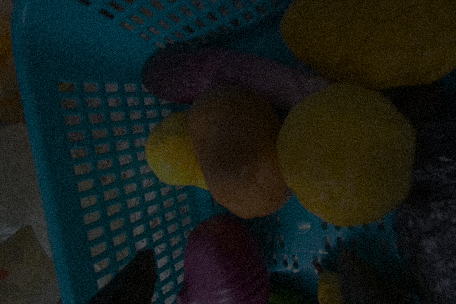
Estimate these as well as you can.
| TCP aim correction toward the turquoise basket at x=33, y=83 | left: 12.7 centimetres, up: 5.6 centimetres |
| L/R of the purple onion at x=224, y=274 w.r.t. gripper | left |
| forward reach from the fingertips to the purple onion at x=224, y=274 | 2.7 centimetres |
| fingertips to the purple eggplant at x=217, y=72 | 10.6 centimetres |
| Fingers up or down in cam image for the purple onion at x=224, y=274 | down |
